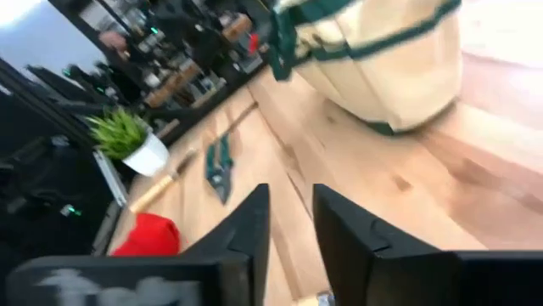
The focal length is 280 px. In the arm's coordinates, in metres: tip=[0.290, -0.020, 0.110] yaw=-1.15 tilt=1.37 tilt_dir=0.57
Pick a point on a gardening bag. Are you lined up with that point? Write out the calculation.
Gardening bag: at (372, 49)
Going straight down, the gripper lands: below the picture
Error right in the picture: about 0.063 m
Error up in the picture: about 0.115 m
Picture right, in the arm's axes = (cos(yaw), sin(yaw)) = (cos(-1.15), sin(-1.15)) = (0.408, -0.913)
Picture up, in the arm's axes = (-sin(yaw), cos(yaw)) = (0.913, 0.408)
Move = error right * picture right + error up * picture up = 0.063 * (0.408, -0.913) + 0.115 * (0.913, 0.408) = (0.131, -0.011) m
Goal = tip + move = (0.290, -0.020) + (0.131, -0.011) = (0.421, -0.031) m
Distance to move = sqrt(0.131^2 + (-0.011)^2) = 0.131 m
Lined up (within 0.02 m)? 0.131 >= 0.02, so no
